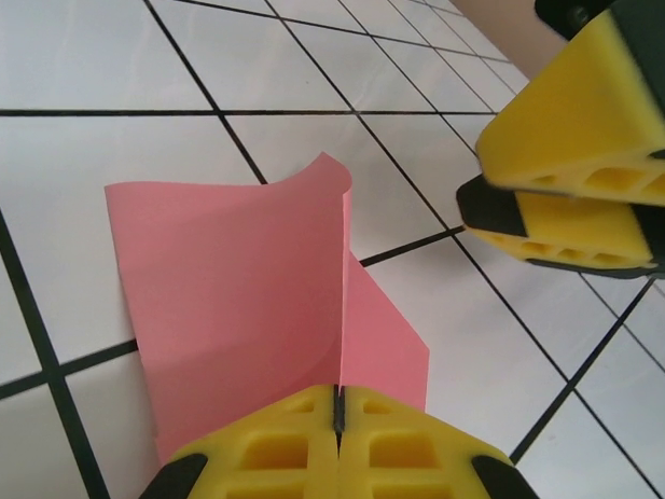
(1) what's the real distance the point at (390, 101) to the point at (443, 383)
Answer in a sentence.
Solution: The direct distance between the point at (390, 101) and the point at (443, 383) works out to 0.214 meters.
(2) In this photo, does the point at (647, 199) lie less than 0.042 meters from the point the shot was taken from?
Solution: No.
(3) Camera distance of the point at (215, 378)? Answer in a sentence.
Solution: The point at (215, 378) sits 0.130 meters from the camera.
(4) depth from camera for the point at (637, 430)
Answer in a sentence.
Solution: The distance between the camera and the point at (637, 430) comes out to 0.218 meters.
